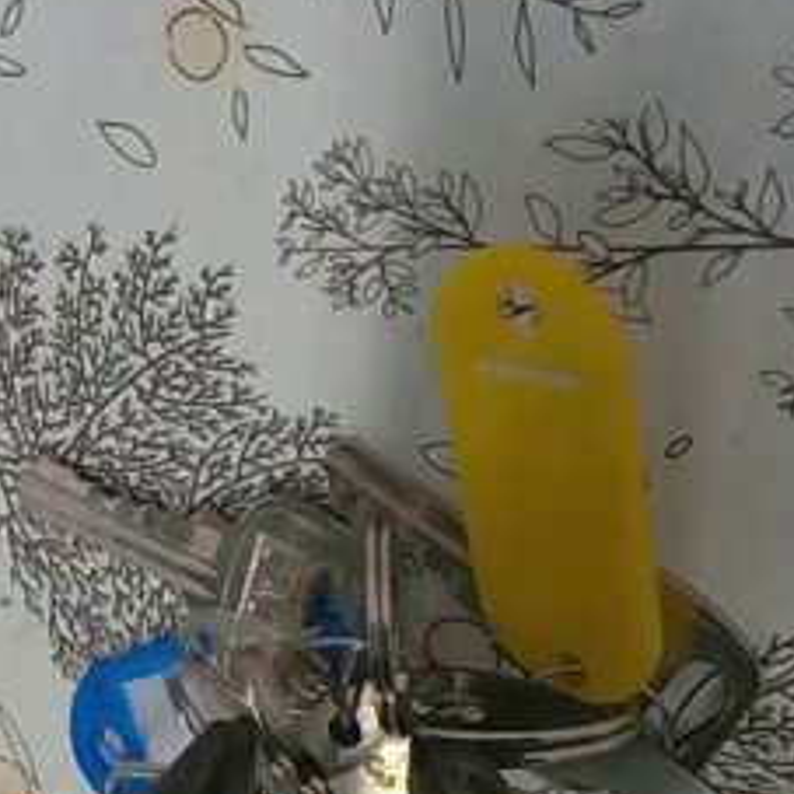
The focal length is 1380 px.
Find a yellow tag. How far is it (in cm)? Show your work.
Position in the image: (543, 390)
Edge pixels: (520, 249), (584, 696)
Size in pixels = √((584 - 520)² + (696 - 249)²) = 452 px
Physical size ≈ 4.7 cm
Depth = focal length × physical size / size in pixels = 1380 × 4.7 / 452 = 14.3 cm
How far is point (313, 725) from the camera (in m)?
0.163
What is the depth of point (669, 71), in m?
0.125
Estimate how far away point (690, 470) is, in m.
0.137
